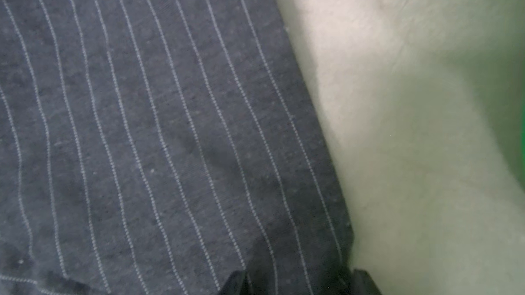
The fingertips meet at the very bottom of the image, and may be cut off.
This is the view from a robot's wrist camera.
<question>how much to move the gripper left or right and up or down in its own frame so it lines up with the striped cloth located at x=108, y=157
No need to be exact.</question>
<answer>Go 7 centimetres to the left and 3 centimetres up.</answer>
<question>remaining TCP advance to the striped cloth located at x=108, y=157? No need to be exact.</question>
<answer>3 centimetres more.</answer>
